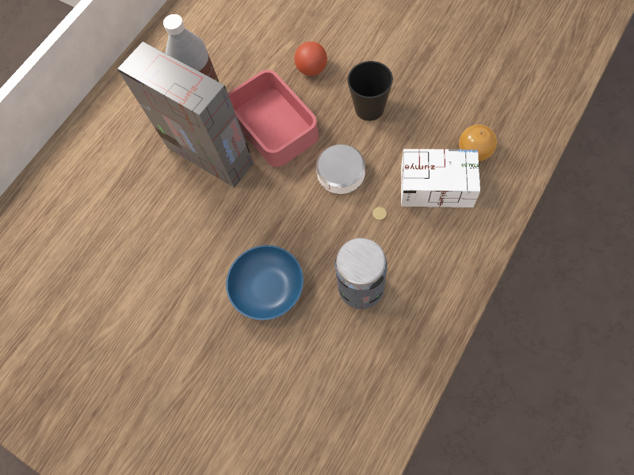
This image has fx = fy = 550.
Say the depth of the jar seen at (360, 272).
Options: 42.7 cm | 76.8 cm
=> 76.8 cm
How much distance separates the camera from the ball seen at (311, 58)?
Options: 101.2 cm | 145.2 cm
=> 101.2 cm
Roughly how far is the jar seen at (360, 272) from the cup seen at (370, 85) in the actual scene?
Options: 23.6 cm | 40.9 cm
=> 40.9 cm
I want to know how far the can seen at (341, 169) is from the camera.
Options: 94.5 cm | 52.9 cm
=> 94.5 cm
Does pixel (228, 170) appear deeper in the image than pixel (378, 253)?
Options: Yes | No
=> Yes
